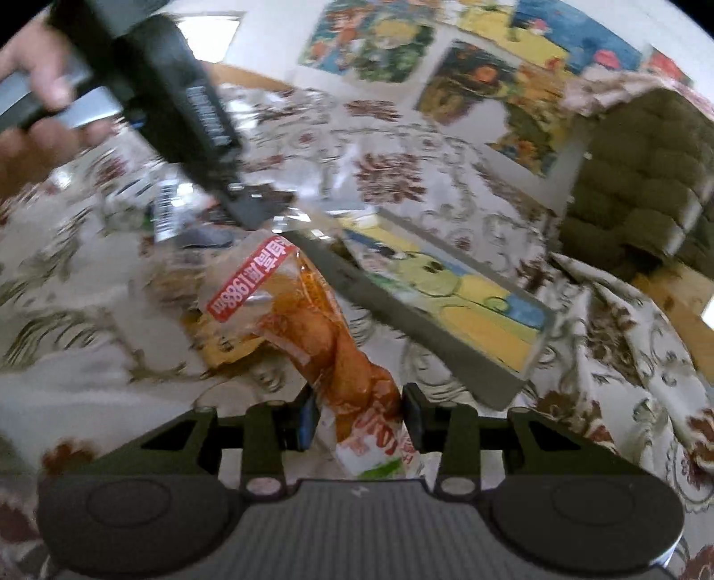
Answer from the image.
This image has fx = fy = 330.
| viewer distance to the spot at 467,49 | 875 millimetres |
| distance from the spot at 317,70 to the spot at 599,108 | 1057 millimetres |
| depth reading for the spot at 317,70 | 1095 millimetres |
| the spot at 597,365 to the spot at 170,317 straight line | 438 millimetres |
| the spot at 599,108 distance from lens | 603 millimetres |
